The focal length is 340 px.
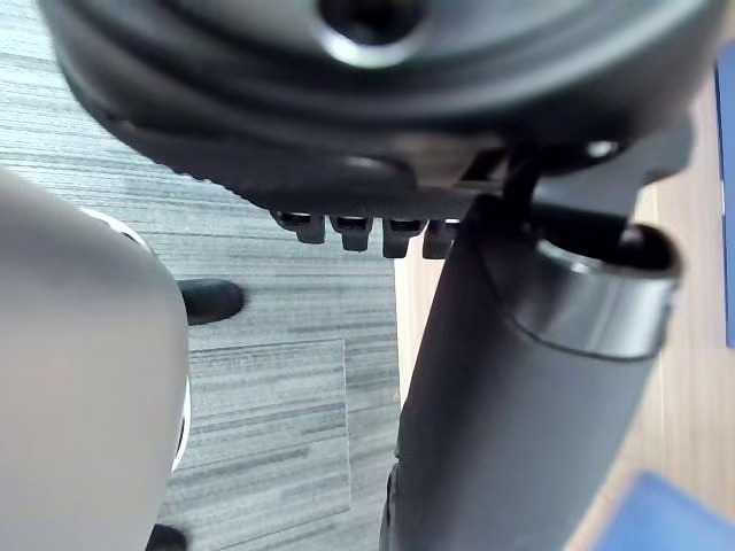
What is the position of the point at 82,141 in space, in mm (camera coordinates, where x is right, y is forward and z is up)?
(-431, 486, 217)

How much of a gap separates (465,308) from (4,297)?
13.0 centimetres

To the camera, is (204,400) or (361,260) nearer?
(204,400)

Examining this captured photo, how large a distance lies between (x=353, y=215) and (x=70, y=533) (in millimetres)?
141

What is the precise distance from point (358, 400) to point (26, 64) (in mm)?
726

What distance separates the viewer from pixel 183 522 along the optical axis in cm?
54.4

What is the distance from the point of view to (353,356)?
0.669 metres

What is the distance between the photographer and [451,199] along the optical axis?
0.198ft

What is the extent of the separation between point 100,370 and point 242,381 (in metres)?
0.491

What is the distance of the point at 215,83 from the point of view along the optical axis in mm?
41

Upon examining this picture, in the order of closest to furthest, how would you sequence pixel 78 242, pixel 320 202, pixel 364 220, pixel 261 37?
pixel 261 37
pixel 320 202
pixel 364 220
pixel 78 242

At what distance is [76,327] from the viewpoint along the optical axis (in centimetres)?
11.8

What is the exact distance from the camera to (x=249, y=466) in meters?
0.588

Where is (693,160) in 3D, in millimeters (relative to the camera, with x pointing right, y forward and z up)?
(284, 310, 122)

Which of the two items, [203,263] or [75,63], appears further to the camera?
[203,263]

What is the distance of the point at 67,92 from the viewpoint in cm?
47.8

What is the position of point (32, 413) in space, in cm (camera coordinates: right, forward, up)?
(-10.4, 10.0, -3.6)

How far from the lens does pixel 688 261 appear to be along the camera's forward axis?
303 mm

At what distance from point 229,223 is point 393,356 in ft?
1.301

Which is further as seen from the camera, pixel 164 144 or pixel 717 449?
pixel 717 449

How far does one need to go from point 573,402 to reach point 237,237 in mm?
605

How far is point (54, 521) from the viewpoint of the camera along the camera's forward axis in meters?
0.104

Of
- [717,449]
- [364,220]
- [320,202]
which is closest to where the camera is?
[320,202]
